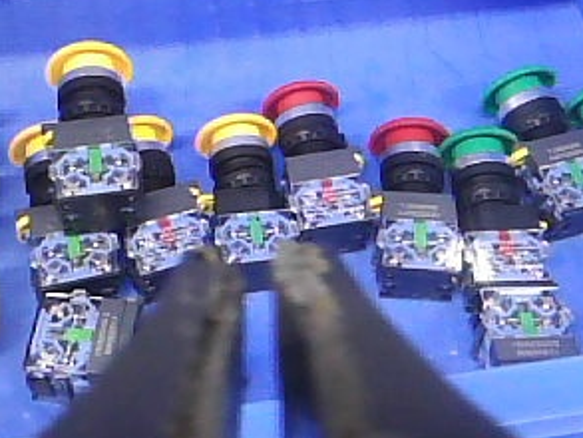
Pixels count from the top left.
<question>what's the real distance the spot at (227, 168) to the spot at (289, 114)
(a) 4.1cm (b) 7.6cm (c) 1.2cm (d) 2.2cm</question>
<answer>(a) 4.1cm</answer>
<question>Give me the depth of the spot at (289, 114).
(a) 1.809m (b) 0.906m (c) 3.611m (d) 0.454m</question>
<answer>(d) 0.454m</answer>
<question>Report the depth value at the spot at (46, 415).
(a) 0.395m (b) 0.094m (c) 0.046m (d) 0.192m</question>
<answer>(a) 0.395m</answer>
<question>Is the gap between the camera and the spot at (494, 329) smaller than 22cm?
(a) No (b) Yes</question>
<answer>(a) No</answer>
